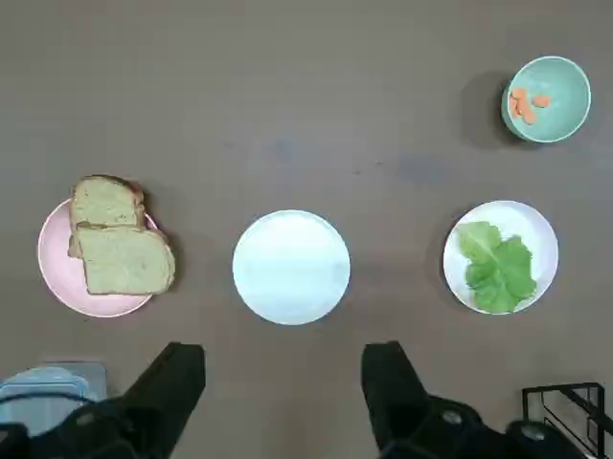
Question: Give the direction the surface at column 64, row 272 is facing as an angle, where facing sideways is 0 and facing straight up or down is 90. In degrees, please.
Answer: 68

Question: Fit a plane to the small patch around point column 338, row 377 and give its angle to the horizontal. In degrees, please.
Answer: 0

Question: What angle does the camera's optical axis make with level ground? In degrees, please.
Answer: 84

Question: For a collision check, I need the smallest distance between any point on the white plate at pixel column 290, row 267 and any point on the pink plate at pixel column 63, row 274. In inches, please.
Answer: 5

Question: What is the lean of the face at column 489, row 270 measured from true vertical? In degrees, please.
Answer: 71

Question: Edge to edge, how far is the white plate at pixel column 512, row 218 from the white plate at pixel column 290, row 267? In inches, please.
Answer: 6

